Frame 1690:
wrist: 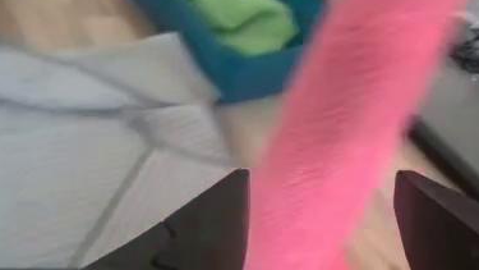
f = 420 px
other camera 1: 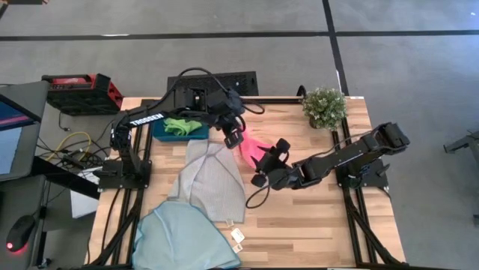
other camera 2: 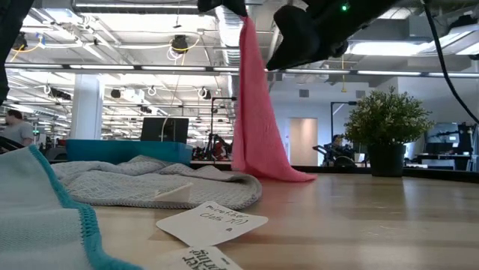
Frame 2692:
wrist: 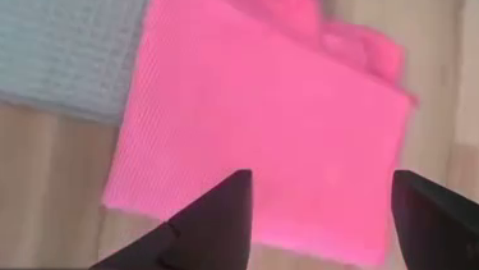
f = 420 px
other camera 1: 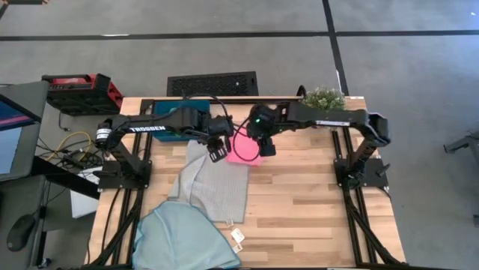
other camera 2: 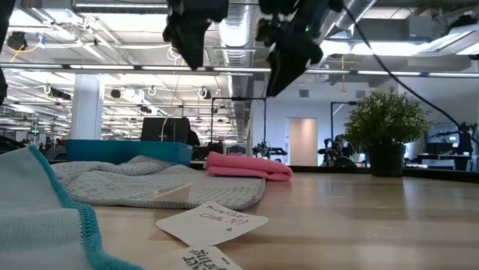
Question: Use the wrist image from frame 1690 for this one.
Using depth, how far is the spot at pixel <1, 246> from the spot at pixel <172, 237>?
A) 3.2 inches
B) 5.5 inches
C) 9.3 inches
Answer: C)

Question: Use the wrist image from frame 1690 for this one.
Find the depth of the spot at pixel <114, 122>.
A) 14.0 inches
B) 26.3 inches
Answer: A)

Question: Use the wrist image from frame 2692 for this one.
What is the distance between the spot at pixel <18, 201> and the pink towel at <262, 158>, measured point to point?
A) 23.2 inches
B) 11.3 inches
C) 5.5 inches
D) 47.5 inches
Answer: C)

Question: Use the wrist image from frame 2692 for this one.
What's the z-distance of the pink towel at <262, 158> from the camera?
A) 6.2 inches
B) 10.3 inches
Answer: B)

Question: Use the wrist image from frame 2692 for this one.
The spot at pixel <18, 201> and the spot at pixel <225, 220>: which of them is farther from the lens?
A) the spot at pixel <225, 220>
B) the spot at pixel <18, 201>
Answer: B)

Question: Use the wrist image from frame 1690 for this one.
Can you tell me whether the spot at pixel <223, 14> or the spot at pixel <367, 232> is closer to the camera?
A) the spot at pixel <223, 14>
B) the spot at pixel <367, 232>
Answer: B)

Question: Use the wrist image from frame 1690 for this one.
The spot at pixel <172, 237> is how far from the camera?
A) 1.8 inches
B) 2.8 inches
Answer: B)

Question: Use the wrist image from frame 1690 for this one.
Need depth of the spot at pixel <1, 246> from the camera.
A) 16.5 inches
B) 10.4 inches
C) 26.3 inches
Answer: B)

